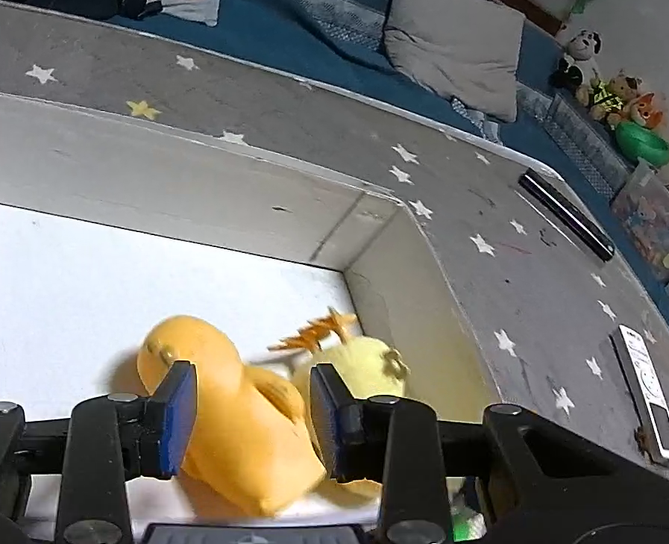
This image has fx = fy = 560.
1. Is pixel (56, 260) nearer the camera than pixel (192, 476), or is it the reverse?
pixel (192, 476)
2. Estimate depth: pixel (659, 424). Measure in m. Roughly is fine. Number only.
0.45
3. Which is at less depth: pixel (67, 222) or pixel (632, 310)?
pixel (67, 222)
4. quick q: pixel (541, 352) under 0.6 metres from the cam?
Yes.
5. how far is pixel (192, 476) from pixel (268, 380) in real life
Measure in m. Roughly is fine. Number only.
0.05
6. what is distance of pixel (268, 380) to the camera
Measure in m. Roughly is fine. Number only.
0.22
7. Please compute the straight-line distance between pixel (67, 222) and pixel (659, 424). Measure in m. Roughly is fine. Number only.
0.52
